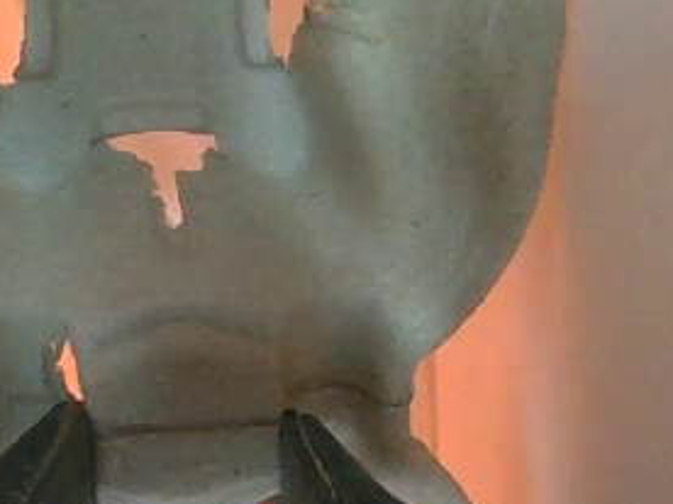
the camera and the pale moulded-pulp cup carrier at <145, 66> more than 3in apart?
Yes
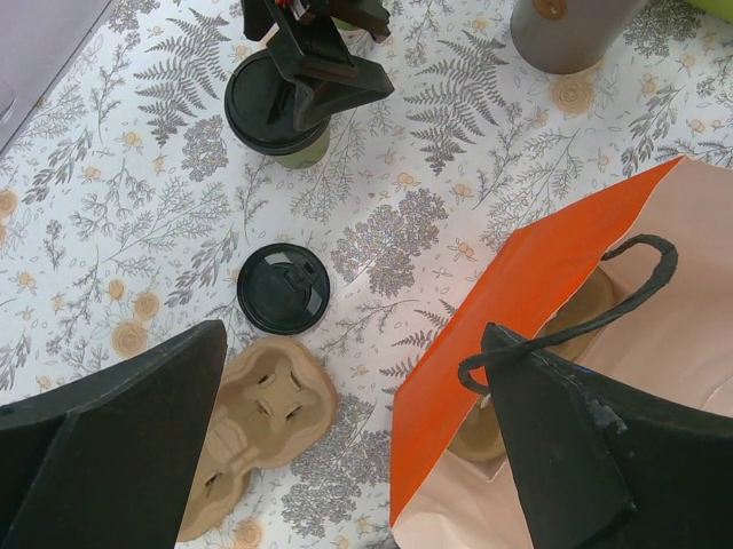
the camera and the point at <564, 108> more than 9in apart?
Yes
